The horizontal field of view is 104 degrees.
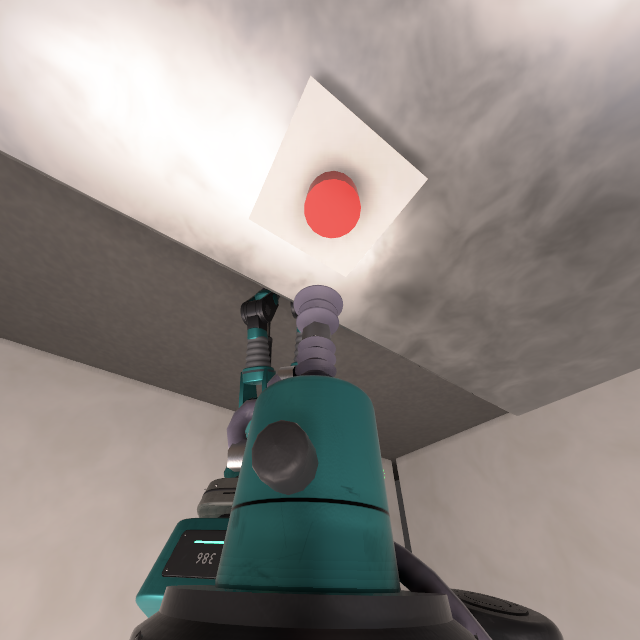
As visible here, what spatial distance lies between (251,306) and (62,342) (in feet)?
6.157

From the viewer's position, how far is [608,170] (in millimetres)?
227

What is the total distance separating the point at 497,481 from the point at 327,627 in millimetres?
2850

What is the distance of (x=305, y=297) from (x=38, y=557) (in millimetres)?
2346

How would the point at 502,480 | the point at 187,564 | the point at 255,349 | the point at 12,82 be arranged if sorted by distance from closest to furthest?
the point at 12,82, the point at 187,564, the point at 255,349, the point at 502,480

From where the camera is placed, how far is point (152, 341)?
177.5cm

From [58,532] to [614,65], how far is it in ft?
8.387

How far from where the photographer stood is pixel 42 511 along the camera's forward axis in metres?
1.442

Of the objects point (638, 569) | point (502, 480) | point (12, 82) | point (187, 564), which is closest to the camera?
point (12, 82)

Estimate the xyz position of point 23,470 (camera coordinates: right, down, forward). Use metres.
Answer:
(-1.795, 0.911, 1.497)

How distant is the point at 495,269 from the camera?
298 millimetres

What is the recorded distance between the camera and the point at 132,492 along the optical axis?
5.541ft

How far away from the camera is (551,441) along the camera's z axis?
189.5cm

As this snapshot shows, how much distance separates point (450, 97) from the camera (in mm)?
199

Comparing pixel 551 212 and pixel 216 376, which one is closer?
pixel 551 212

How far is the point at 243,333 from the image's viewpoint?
66.22 inches

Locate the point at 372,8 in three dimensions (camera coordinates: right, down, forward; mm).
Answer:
(36, -215, 171)

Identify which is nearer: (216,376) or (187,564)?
(187,564)

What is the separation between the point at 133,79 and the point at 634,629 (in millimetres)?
2795

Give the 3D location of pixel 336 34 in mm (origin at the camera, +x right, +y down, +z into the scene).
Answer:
(12, -207, 179)

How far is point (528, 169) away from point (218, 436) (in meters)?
2.538

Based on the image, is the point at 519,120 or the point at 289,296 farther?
the point at 289,296

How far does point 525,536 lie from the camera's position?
179.5 cm
